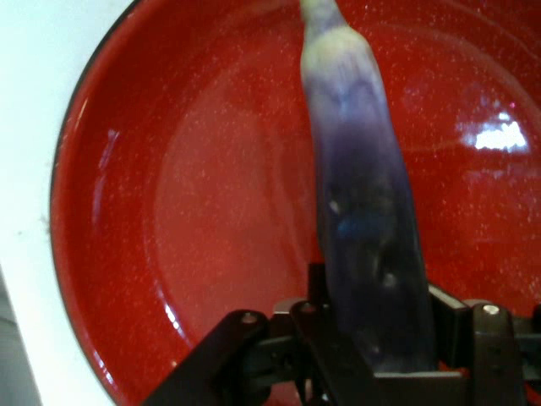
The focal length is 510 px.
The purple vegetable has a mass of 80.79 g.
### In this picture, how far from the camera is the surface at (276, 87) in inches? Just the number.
9.1

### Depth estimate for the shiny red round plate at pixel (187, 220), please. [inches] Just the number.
9.7

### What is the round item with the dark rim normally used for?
Holding or serving food

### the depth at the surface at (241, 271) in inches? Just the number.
9.6

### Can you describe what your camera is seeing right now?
A long purple eggplant with a paler stem end is in front of a shiny red dish with light speckles and a dark rim. Black gripper parts are visible at the bottom, around the lower end of the eggplant. The dish rests on a white surface.

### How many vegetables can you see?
There is one vegetable in view.

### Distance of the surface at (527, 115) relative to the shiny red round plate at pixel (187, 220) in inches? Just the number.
6.2

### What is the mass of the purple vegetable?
80.79 g

